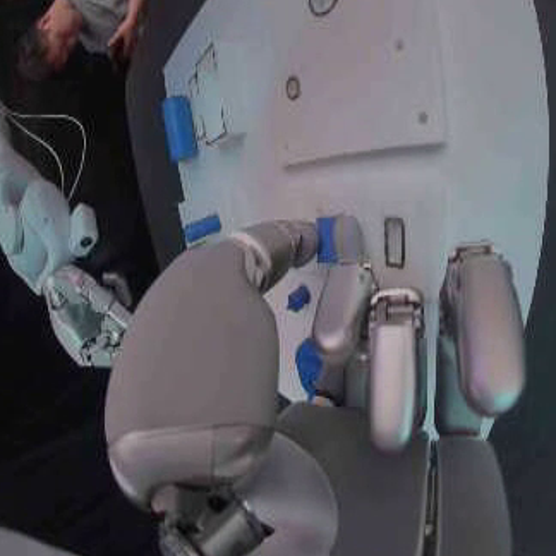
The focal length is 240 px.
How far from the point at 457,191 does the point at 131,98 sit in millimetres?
715

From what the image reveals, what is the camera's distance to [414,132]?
0.09 m

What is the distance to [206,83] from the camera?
7.30 inches

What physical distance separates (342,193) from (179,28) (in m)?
0.31

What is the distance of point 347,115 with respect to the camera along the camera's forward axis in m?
0.12

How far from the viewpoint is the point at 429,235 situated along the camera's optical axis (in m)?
0.10

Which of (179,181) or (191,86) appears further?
(179,181)

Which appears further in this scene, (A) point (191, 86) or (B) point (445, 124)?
(A) point (191, 86)

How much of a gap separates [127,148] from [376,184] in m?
0.79

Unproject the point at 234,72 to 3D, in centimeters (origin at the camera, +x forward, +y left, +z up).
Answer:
(17.2, 4.1, 14.0)

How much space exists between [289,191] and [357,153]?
6.3 centimetres

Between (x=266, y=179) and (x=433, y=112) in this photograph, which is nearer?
(x=433, y=112)

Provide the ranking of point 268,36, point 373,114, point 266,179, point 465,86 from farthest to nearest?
point 266,179, point 268,36, point 373,114, point 465,86

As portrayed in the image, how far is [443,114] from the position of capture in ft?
0.26

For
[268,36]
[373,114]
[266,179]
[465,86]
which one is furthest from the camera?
[266,179]

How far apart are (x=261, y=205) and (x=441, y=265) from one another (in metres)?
0.15

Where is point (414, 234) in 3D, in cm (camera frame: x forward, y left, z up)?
(11.1, -7.3, 1.9)

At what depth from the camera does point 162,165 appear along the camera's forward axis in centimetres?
40.6

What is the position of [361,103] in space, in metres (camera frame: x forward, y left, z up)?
(0.107, -0.043, 0.075)

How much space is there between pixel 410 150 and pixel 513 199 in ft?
0.19

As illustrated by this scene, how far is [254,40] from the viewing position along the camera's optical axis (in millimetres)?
149

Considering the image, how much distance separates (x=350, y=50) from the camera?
10.0 cm

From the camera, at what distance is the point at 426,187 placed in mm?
100
